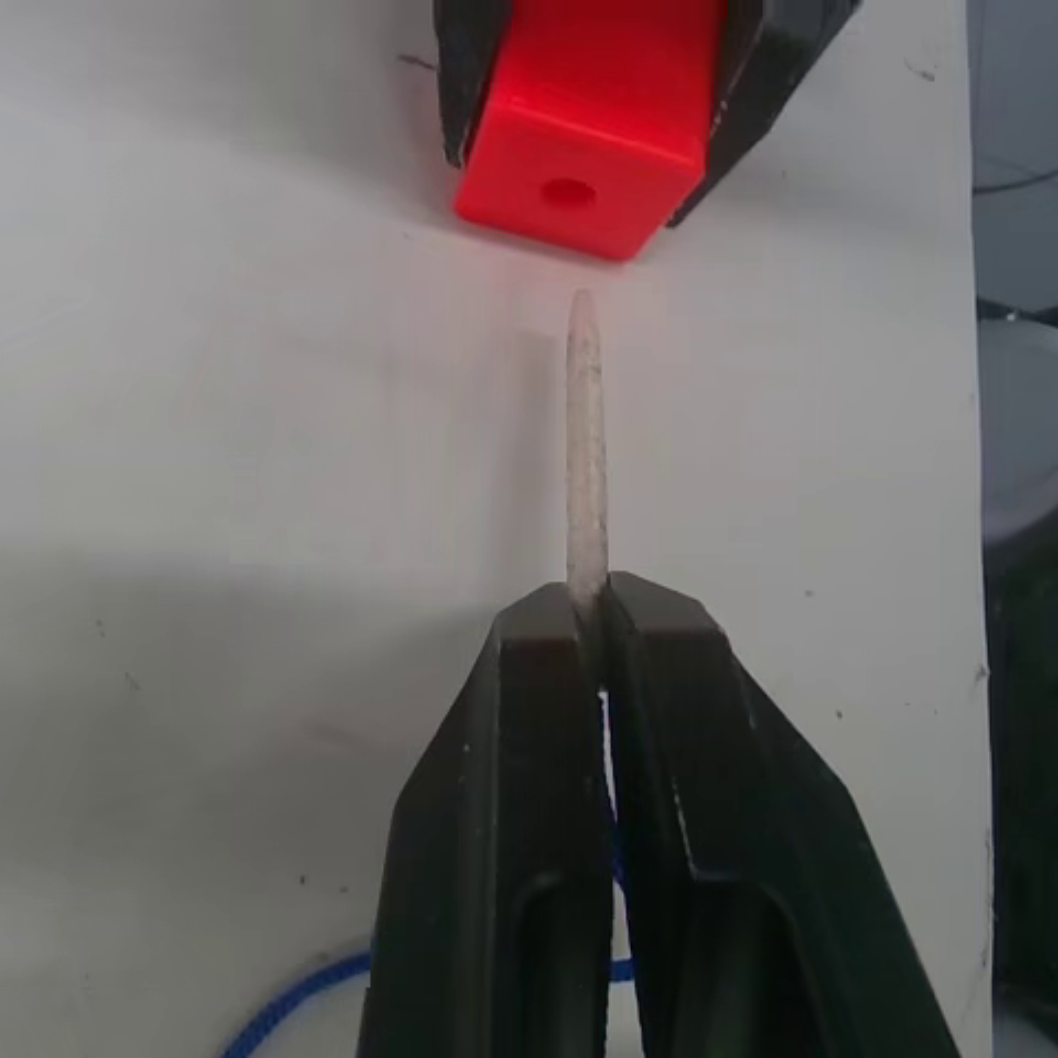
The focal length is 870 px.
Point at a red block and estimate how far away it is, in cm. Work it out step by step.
Location: (596, 115)
Edges: (492, 83), (707, 141)
Apparent size = sqrt((707 - 492)^2 + (141 - 83)^2) = 223 px
True size: about 2.7 cm
Depth = focal length * true size / apparent size = 870 * 2.7 / 223 = 10.5 cm
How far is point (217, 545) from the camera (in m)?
0.107
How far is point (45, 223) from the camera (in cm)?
11.1
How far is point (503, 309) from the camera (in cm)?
12.4
